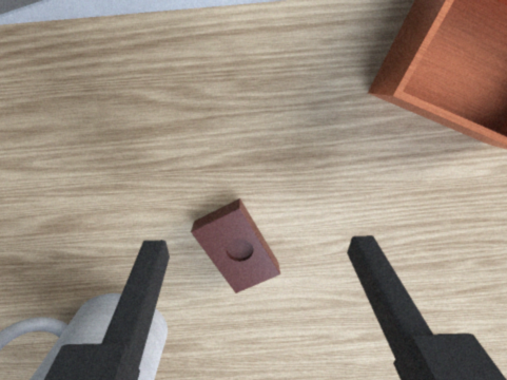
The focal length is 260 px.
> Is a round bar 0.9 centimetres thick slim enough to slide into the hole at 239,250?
Yes
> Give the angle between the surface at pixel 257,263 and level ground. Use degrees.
0
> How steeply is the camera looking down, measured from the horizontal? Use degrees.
68
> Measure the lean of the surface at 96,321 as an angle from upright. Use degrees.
0
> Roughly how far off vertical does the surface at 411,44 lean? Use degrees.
0
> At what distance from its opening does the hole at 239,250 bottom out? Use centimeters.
0.4
